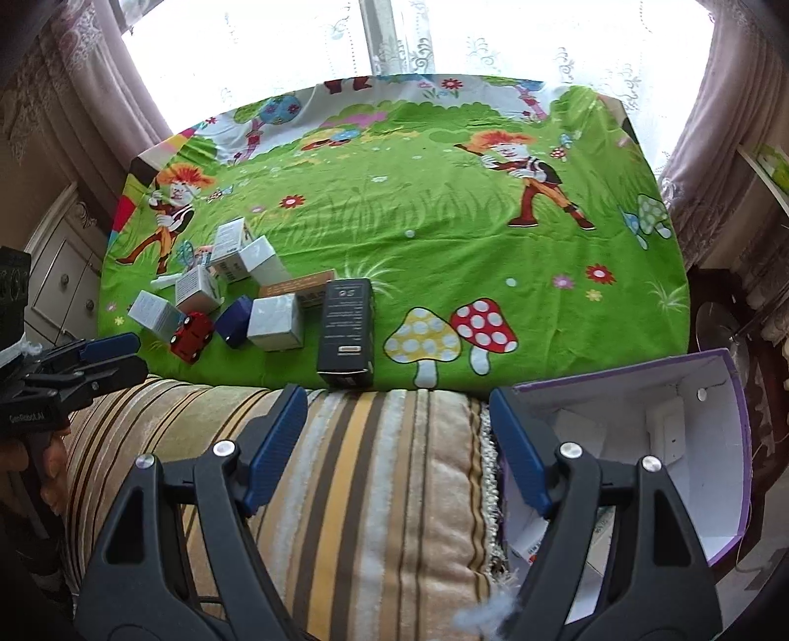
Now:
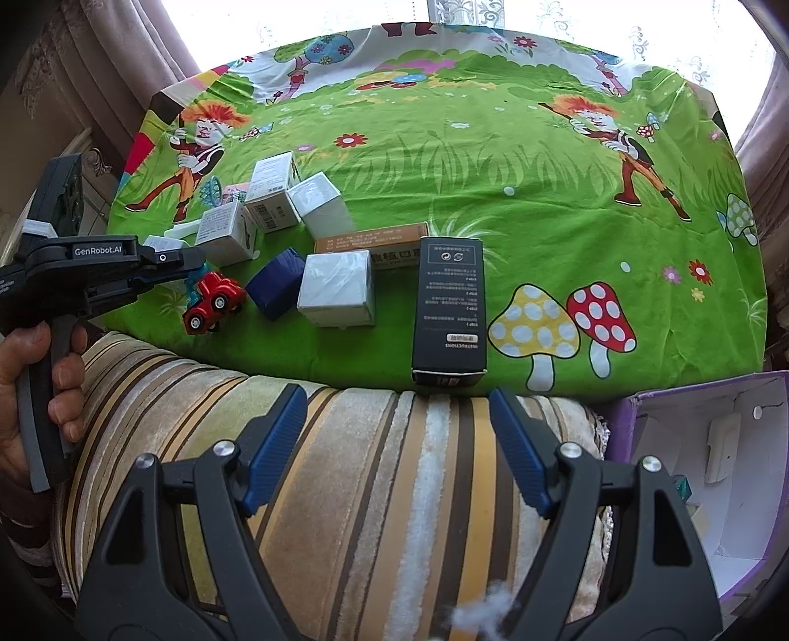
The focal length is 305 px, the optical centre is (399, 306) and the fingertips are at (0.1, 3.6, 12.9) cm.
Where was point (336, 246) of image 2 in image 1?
[273, 292]
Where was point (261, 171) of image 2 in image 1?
[221, 235]
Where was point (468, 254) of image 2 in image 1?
[358, 290]
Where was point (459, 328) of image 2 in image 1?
[347, 342]
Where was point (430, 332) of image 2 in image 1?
[328, 346]
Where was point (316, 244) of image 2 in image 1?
[260, 291]
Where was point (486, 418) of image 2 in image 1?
[367, 403]
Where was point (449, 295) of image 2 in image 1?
[342, 320]
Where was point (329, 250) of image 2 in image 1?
[268, 295]
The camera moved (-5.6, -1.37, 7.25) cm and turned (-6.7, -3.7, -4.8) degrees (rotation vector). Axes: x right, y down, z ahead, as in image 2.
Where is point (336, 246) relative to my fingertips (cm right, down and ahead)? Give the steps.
Same point in image 1: (273, 292)
Lens distortion: too large to triangulate
Depth: about 20.1 cm
Right of the camera: about -4.3 cm
Down from the camera: about -4.1 cm
Offset = (right, down, depth) - fingertips = (-4.3, -4.1, 20.1) - (0.1, 3.6, 12.9) = (-4.4, -7.7, 7.2) cm
Is that point where the fingertips would close? no
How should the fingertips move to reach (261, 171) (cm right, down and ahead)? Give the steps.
Same point in image 1: (221, 235)
Lens distortion: too large to triangulate
Depth: about 24.0 cm
Right of the camera: about -12.7 cm
Down from the camera: about -12.4 cm
Offset = (right, down, depth) - fingertips = (-12.7, -12.4, 24.0) - (0.1, 3.6, 12.9) = (-12.8, -16.0, 11.1) cm
Is that point where the fingertips would close? no
